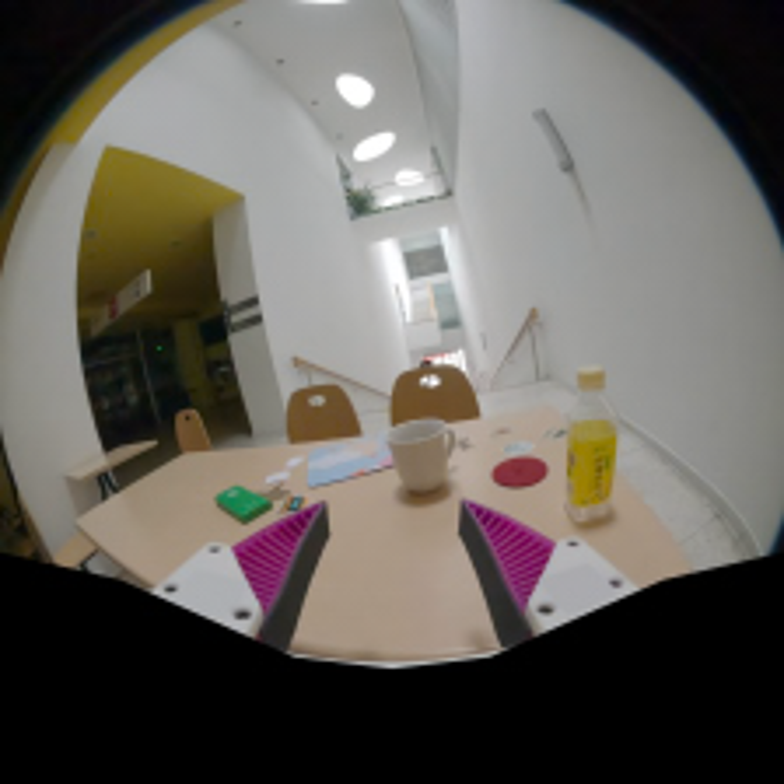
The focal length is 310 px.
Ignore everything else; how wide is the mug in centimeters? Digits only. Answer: 8.3
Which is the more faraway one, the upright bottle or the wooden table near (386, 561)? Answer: wooden table
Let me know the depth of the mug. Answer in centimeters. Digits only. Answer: 41.9
